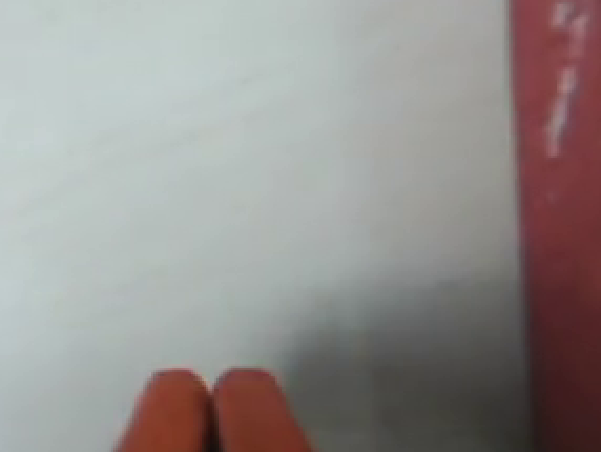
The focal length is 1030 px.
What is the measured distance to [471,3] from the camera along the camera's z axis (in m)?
0.146

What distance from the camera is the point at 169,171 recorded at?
0.476ft

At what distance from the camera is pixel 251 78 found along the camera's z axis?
14.5cm

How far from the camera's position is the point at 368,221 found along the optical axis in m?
0.147

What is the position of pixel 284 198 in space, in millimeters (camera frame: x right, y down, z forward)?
(-2, -4, 146)

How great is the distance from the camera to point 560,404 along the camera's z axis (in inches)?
5.28

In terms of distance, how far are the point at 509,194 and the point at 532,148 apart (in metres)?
0.012

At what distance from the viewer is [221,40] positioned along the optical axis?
145 mm

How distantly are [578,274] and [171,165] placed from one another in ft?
0.185

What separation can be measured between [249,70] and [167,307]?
0.036 m

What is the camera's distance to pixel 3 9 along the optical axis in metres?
0.143

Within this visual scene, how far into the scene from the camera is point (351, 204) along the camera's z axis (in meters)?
0.146

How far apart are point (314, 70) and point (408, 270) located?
31 millimetres

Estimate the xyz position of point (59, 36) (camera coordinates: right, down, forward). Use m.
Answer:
(-0.034, -0.027, 0.144)

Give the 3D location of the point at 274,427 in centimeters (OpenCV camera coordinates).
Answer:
(-0.3, 1.9, 10.1)

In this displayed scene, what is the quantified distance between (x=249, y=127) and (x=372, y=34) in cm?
2.2

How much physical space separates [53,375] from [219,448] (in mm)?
55

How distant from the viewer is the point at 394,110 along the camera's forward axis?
14.6 centimetres
